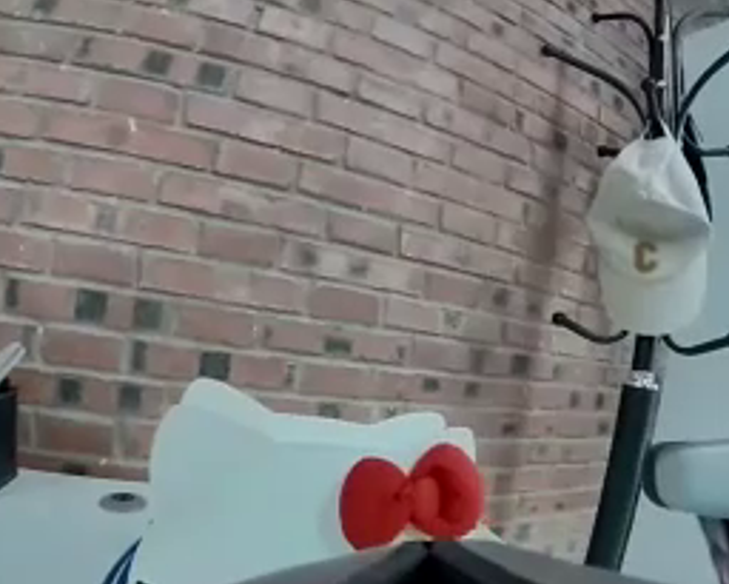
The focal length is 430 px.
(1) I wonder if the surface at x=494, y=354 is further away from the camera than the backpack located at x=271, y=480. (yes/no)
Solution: Yes
